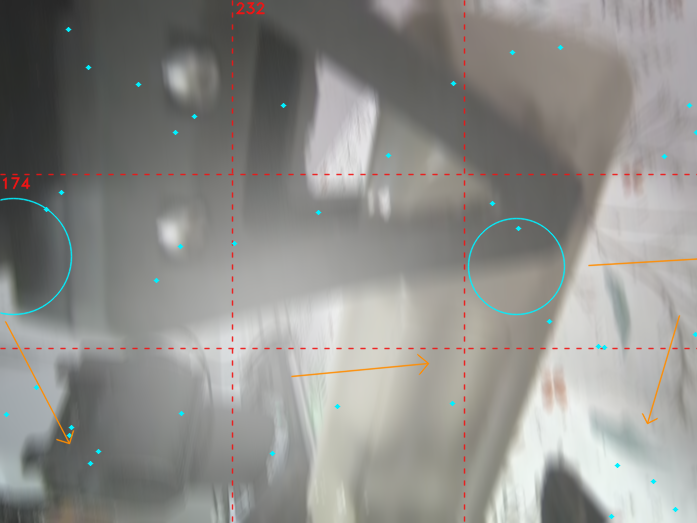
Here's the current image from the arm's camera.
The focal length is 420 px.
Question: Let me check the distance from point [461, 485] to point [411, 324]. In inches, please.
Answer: 1.6

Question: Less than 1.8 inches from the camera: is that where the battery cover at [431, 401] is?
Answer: no

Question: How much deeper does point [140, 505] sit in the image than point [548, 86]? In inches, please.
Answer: 8.8

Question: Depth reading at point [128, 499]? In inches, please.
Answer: 11.1

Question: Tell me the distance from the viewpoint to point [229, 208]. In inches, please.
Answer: 2.8

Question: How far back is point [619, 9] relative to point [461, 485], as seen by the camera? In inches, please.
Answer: 4.8

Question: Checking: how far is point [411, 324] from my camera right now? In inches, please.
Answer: 3.4

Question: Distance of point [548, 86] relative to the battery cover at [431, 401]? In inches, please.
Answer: 2.5

